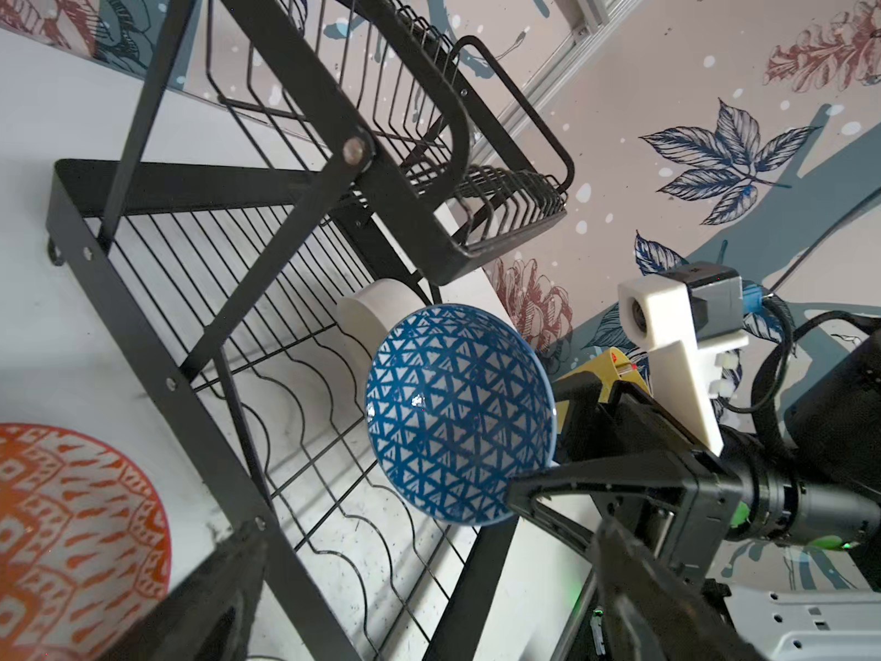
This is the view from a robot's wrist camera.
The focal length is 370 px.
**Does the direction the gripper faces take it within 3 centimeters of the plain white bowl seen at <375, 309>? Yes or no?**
no

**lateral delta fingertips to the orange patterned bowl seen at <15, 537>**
left by 18 centimeters

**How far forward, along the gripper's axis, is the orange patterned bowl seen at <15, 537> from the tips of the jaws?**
approximately 5 centimeters

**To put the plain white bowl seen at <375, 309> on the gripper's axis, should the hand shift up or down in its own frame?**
down

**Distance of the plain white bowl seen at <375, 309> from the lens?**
approximately 32 centimeters

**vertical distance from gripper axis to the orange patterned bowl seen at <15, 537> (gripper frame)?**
down by 7 centimeters

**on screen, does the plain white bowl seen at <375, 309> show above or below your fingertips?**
above

